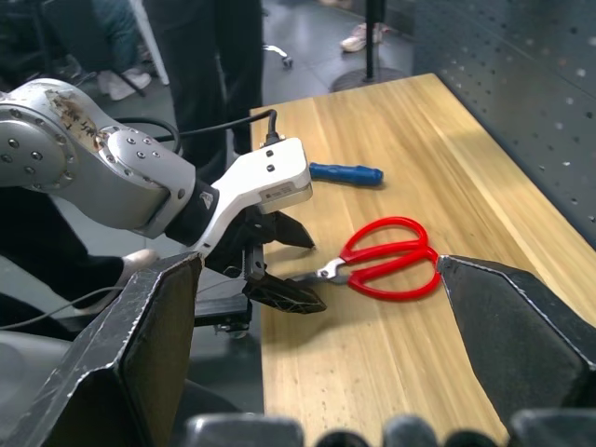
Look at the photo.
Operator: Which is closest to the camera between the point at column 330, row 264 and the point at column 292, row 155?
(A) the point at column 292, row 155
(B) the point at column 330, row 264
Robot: A
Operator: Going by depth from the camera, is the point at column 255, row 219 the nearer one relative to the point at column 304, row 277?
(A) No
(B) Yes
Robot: B
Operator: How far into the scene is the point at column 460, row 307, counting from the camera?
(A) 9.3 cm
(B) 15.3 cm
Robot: A
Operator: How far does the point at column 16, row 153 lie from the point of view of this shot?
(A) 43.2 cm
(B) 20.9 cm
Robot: B
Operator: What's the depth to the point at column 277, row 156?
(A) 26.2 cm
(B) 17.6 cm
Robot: A
